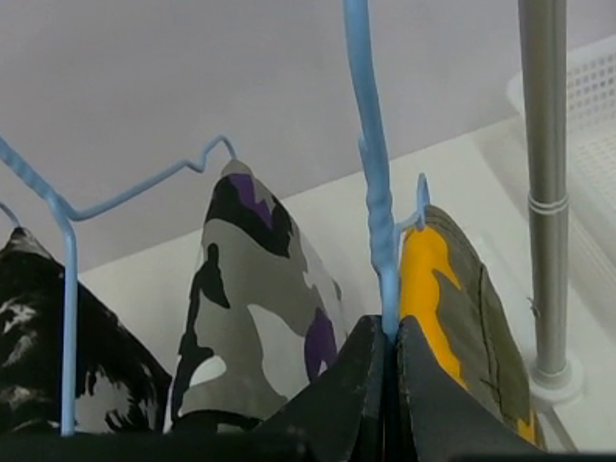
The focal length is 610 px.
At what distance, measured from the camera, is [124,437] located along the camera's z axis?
0.117 ft

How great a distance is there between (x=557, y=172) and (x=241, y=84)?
421mm

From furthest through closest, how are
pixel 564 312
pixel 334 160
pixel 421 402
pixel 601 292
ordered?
pixel 334 160, pixel 601 292, pixel 564 312, pixel 421 402

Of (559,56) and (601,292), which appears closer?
(559,56)

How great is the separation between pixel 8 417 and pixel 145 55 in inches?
15.33

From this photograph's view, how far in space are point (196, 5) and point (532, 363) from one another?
0.45m

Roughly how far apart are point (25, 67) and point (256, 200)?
311 mm

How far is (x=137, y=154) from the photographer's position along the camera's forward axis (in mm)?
692

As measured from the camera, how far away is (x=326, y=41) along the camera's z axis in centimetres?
64.3

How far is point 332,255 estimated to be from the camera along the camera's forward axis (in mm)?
699

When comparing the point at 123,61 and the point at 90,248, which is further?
the point at 90,248

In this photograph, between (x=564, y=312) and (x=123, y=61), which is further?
(x=123, y=61)

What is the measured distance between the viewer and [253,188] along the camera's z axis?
1.442 feet

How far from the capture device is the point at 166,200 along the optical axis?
74.3cm

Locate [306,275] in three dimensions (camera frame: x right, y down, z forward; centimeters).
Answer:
(0.0, 3.3, 44.7)

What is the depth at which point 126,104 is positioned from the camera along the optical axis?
2.129 feet

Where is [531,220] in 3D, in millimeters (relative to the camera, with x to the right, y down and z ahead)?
(132, -6, 347)

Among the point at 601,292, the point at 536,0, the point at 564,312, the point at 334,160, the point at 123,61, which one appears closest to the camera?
the point at 536,0

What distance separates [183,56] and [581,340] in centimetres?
47.5

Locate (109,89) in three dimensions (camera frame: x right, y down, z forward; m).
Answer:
(-0.195, -0.140, 0.635)

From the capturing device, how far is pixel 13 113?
2.075 feet

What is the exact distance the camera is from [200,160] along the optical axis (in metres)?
0.71

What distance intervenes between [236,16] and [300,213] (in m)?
0.25
